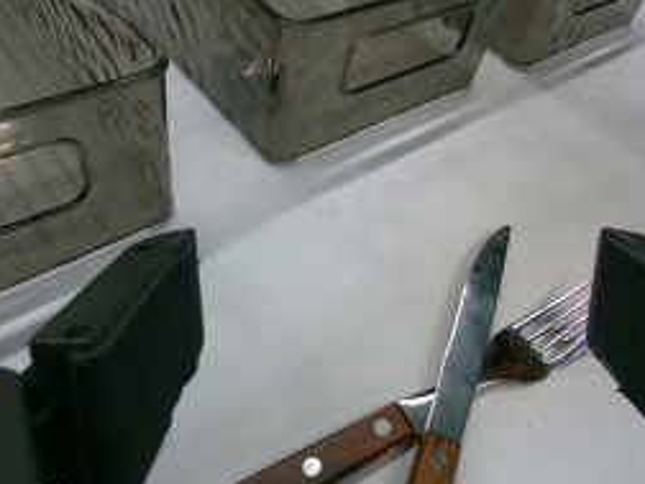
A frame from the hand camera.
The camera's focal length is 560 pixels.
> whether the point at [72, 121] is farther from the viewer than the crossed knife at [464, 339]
No
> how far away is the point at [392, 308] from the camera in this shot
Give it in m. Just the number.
0.23
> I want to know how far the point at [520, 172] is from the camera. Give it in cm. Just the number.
29
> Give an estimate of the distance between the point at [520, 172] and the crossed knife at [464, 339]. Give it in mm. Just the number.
117
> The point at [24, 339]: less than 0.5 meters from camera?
Yes
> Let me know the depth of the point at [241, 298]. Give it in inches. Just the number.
9
